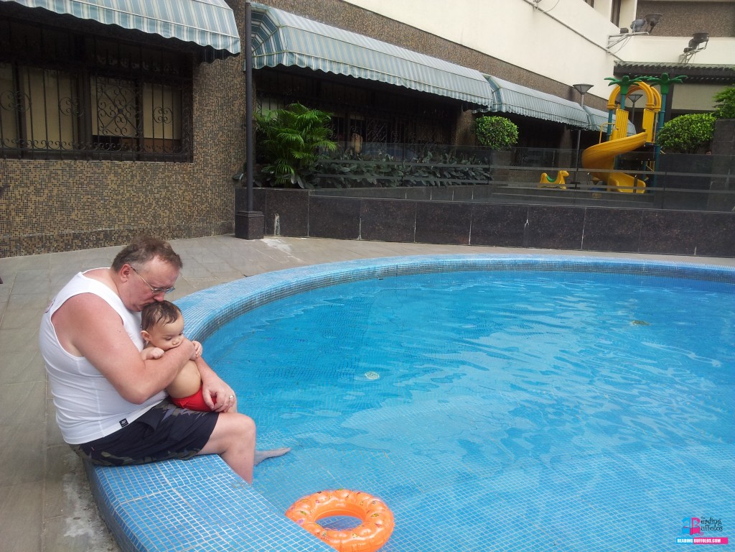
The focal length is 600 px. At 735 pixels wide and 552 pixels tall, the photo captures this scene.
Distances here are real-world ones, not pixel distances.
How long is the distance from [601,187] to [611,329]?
210 inches

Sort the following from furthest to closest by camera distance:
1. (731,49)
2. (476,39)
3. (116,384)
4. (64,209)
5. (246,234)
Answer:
(731,49) > (476,39) > (246,234) > (64,209) > (116,384)

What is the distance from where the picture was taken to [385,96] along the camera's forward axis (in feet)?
47.1

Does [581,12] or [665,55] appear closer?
[581,12]

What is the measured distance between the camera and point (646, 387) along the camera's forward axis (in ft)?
16.9

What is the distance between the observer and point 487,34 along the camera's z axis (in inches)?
676

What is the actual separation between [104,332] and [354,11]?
39.2 ft

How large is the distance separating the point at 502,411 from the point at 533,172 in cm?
814

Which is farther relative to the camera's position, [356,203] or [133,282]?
[356,203]

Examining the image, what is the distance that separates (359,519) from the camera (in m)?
2.98

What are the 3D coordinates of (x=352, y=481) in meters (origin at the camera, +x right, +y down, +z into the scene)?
(-0.09, 1.19, 3.47)

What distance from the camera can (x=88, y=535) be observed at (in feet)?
7.59

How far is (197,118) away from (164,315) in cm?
817

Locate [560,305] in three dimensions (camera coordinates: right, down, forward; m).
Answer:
(2.51, 0.39, 7.80)

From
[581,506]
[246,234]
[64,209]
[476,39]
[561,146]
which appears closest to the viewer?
[581,506]

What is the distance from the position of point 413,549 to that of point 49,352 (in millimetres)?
1865

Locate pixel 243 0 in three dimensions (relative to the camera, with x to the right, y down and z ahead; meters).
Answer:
(-2.13, -4.73, 10.30)

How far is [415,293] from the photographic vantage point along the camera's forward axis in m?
7.94

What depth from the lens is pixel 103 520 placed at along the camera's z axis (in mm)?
2412

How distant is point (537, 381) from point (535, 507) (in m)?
2.02

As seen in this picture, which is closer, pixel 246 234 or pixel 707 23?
pixel 246 234

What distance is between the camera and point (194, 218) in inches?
396

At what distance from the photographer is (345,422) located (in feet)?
14.0
